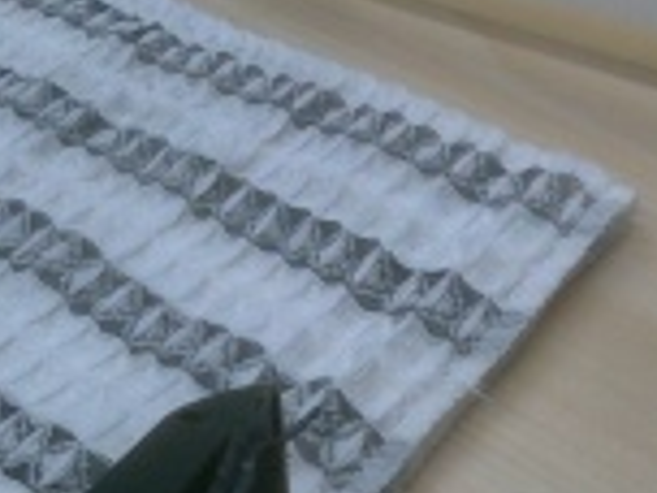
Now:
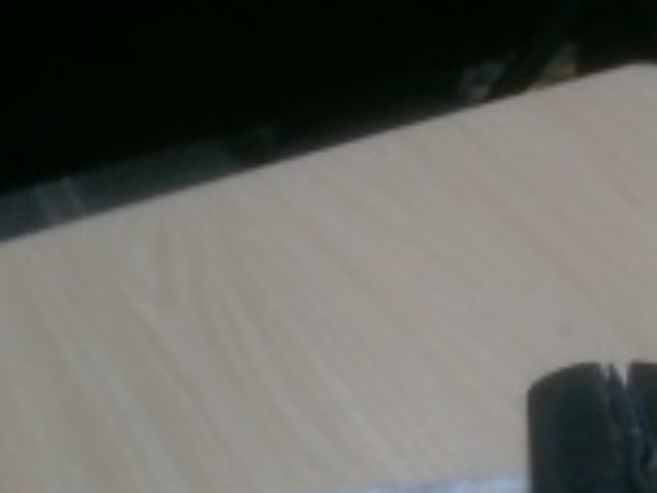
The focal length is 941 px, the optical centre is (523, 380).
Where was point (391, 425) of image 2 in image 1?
out of view
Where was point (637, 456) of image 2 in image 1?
on the gripper
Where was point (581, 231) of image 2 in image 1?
out of view
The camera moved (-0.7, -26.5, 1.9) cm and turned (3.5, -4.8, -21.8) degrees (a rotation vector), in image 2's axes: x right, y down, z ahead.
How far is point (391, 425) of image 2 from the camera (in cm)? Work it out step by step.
Match in image 1: out of view, so can't triangulate
Depth ≈ 39.6 cm
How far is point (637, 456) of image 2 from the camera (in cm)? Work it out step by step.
Match in image 1: it moves with the camera, so can't triangulate
Depth ≈ 9.2 cm
